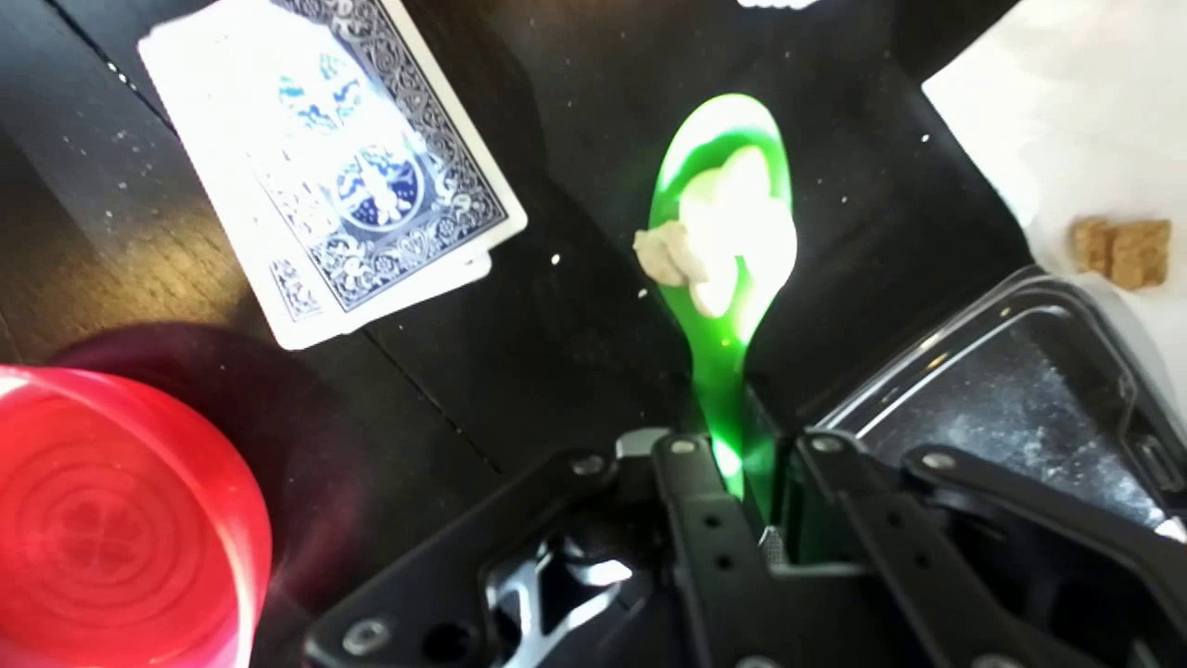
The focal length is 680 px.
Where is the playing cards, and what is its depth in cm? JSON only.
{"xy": [352, 186], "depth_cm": 19.0}
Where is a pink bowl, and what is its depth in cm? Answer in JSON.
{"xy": [102, 528], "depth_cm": 20.0}
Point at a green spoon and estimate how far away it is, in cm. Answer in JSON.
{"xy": [719, 357], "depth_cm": 15.4}
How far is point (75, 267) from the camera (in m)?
0.191
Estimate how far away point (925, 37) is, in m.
0.195
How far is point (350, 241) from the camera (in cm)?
19.3
